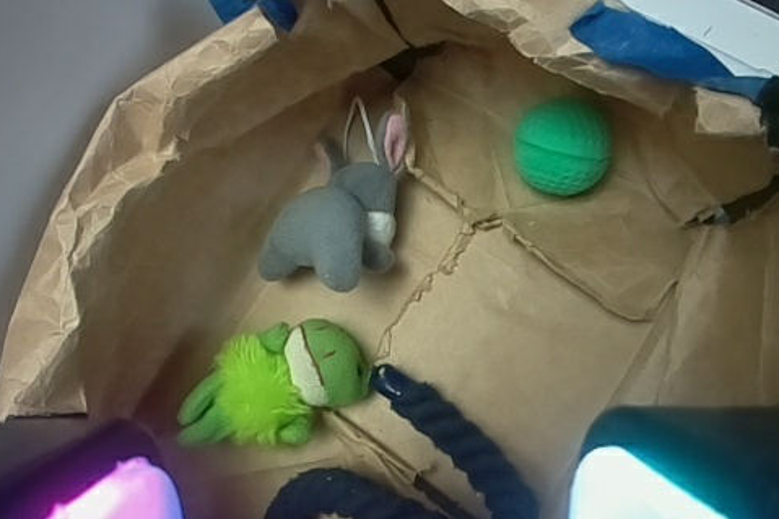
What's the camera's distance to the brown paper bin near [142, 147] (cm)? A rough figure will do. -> 19 centimetres
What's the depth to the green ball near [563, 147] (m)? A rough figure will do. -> 0.21 metres
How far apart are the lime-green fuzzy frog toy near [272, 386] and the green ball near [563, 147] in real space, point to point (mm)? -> 149 millimetres
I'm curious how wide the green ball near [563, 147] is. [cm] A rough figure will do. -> 4 centimetres
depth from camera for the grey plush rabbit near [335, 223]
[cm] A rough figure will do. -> 21 centimetres
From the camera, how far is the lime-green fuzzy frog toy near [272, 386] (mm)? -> 209 millimetres
